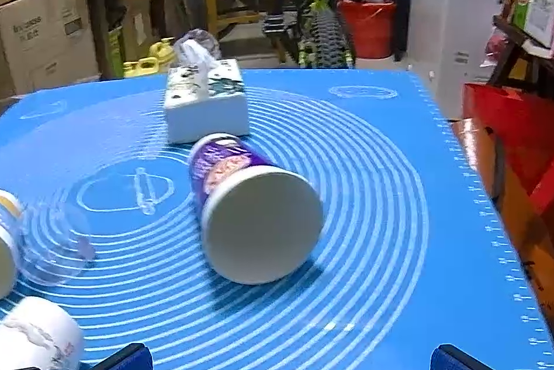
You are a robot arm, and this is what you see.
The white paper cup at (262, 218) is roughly 7.4 centimeters across.
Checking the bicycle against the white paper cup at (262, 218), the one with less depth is the white paper cup.
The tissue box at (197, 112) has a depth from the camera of 43.2 centimeters.
